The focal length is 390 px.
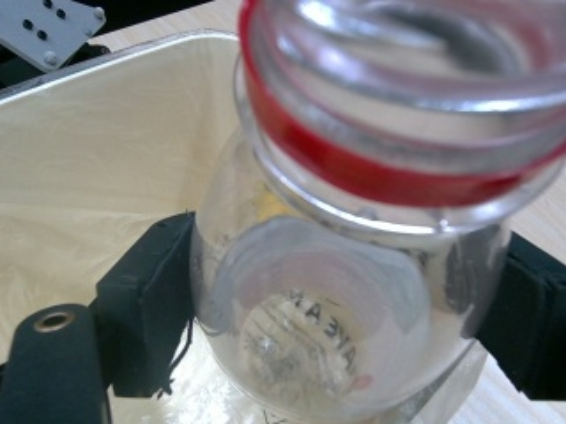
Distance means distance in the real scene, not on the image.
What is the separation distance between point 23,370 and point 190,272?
0.116 ft

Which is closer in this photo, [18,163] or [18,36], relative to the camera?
[18,163]

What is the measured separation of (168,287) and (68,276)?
0.535ft

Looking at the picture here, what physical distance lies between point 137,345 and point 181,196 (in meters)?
0.167

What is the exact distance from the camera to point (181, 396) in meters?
0.211

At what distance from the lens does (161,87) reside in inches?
6.66

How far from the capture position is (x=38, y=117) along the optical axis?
145 mm

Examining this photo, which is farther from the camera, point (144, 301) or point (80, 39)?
point (80, 39)

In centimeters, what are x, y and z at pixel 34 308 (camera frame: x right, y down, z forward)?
(-13.0, 5.0, 20.2)

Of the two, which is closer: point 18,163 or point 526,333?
point 526,333

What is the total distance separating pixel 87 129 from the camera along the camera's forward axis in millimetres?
161

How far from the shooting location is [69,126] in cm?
15.5

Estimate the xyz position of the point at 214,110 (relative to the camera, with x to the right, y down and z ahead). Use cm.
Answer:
(-3.4, -5.1, 19.2)

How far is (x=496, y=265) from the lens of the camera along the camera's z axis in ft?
0.257

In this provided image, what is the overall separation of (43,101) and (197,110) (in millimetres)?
66

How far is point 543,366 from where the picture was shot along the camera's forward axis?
2.74 inches

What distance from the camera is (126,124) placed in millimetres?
171
